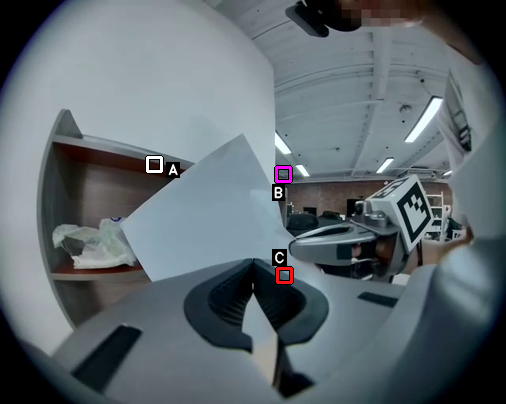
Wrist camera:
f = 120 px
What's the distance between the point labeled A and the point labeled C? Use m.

0.275

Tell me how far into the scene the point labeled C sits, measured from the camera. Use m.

0.078

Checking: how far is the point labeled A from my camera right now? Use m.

0.189

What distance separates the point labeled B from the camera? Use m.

4.637

